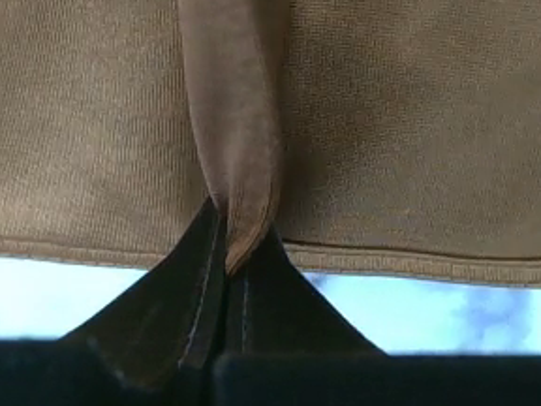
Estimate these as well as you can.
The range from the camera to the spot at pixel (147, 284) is 3.8 in.
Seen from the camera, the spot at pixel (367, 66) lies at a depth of 5.1 in.
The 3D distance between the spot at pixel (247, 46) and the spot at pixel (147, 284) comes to 1.9 in.
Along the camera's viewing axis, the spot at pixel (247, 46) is 5.0 in out.
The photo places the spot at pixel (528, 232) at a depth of 5.8 in.
